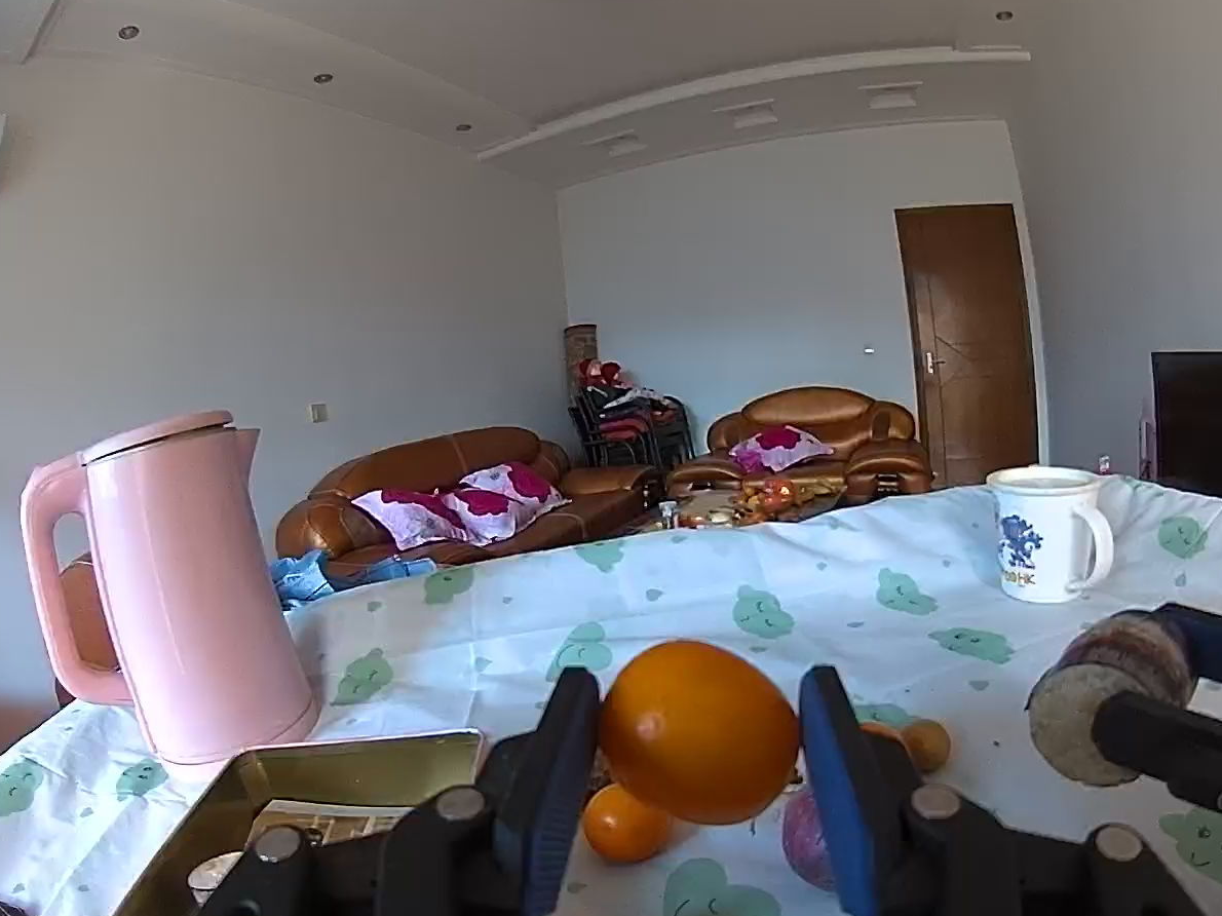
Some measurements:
### To give the round orange fruit near 701,737 more sideways clearance from the pink kettle near 211,677, which way should the round orange fruit near 701,737 be slid in the image, left or right?
(A) right
(B) left
A

### In which direction, rightward or leftward from the camera, would a sideways sweep of the pink kettle near 211,677 bring it into contact with the round orange fruit near 701,737?
(A) rightward
(B) leftward
A

### In a depth map where nearer surfaces are rendered brighter, which of the round orange fruit near 701,737 or the pink kettle near 211,677 would appear brighter?
(A) the round orange fruit
(B) the pink kettle
A

